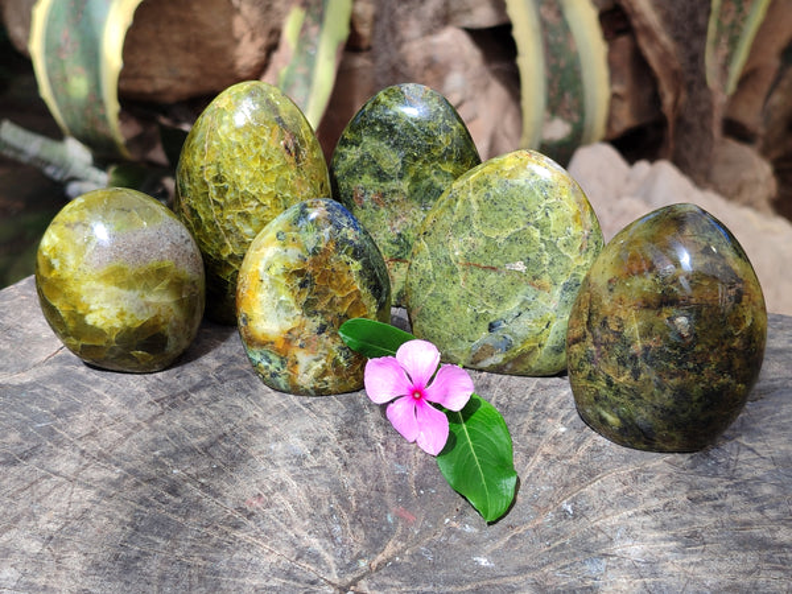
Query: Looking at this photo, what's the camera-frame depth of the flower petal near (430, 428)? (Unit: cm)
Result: 44
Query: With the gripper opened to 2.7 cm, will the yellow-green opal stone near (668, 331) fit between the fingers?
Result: Nope.
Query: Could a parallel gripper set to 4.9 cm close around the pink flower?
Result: Yep.
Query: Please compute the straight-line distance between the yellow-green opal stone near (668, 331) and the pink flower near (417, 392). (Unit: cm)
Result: 9
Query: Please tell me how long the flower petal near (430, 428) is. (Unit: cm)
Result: 2
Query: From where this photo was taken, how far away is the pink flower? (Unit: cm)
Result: 45
